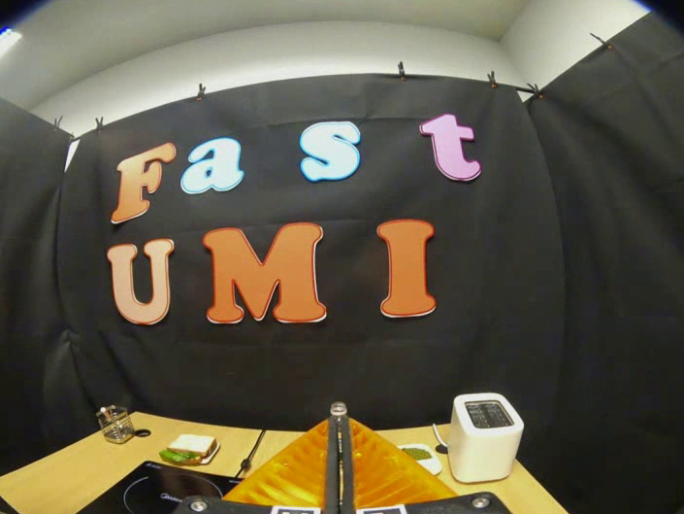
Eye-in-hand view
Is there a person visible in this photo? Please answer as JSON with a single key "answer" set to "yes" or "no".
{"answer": "no"}
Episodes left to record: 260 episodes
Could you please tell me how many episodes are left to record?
260 episodes
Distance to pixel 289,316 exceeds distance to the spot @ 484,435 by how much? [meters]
0.41 metres.
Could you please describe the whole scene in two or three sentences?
A gripper with orange fingers reaches over a light wooden table in front of black fabric hung up as a backdrop. Large colourful letters are fixed to the fabric. The table holds a black cooktop, a sandwich-like item, a small glass container and a white appliance.
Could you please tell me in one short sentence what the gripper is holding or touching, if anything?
The gripper does not appear to be holding anything.
